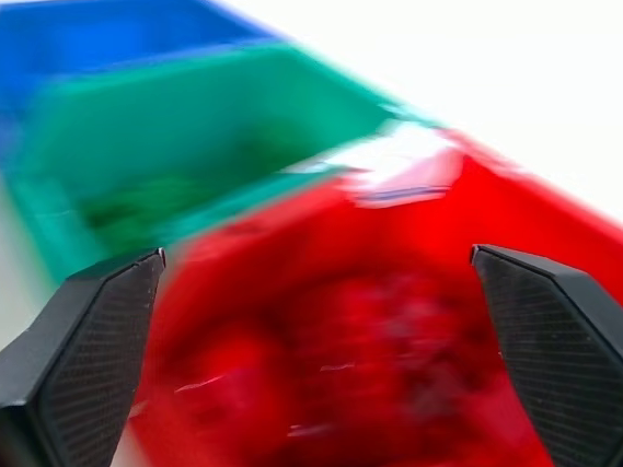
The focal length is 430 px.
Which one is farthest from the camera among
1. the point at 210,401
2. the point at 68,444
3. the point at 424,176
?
the point at 424,176

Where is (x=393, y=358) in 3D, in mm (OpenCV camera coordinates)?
(30, 45, 160)

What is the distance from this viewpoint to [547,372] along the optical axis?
74 millimetres

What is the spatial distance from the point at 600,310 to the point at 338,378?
9.8 cm

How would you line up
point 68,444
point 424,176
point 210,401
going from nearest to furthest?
1. point 68,444
2. point 210,401
3. point 424,176

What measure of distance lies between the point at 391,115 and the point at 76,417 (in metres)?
0.180

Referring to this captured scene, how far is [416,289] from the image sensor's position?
7.20 inches

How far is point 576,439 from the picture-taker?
6.8 centimetres

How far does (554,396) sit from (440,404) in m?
0.092

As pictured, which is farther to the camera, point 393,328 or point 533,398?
point 393,328

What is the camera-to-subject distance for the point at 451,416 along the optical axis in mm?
156

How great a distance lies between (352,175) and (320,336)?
0.061 metres

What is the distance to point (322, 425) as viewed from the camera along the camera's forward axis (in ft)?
0.465

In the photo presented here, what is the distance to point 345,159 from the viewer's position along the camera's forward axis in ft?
0.568

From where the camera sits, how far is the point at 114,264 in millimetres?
81

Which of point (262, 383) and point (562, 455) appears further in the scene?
point (262, 383)

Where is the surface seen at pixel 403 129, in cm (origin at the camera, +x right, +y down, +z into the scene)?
(4.1, -4.6, 19.3)

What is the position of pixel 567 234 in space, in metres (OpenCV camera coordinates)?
(0.100, 0.000, 0.171)

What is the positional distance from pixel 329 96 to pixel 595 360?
0.196 metres

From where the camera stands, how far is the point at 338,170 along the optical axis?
0.547 feet

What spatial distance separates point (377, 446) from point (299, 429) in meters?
0.026

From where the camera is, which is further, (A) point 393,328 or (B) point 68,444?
(A) point 393,328

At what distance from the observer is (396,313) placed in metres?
0.172
